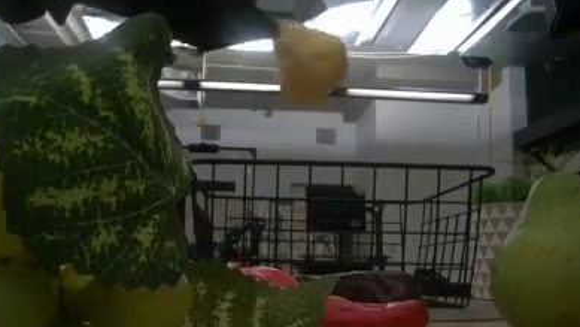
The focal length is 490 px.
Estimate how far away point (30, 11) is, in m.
0.403
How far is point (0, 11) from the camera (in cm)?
39.5
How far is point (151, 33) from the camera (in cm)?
49.8
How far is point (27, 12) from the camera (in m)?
0.402
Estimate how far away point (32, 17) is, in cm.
41.0
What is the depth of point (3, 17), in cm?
40.6
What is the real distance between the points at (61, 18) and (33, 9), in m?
0.047
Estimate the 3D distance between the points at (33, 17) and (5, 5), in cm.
2.8
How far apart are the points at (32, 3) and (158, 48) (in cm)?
12.5
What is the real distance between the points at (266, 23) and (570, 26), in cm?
26.3
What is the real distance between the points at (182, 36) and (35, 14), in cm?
12.6
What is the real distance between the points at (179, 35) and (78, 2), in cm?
9.3
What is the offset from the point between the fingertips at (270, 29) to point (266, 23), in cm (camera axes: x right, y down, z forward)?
-0.5, 0.1, -1.7
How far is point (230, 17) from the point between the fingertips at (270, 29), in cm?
7.5
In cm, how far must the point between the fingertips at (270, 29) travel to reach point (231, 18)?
7.7
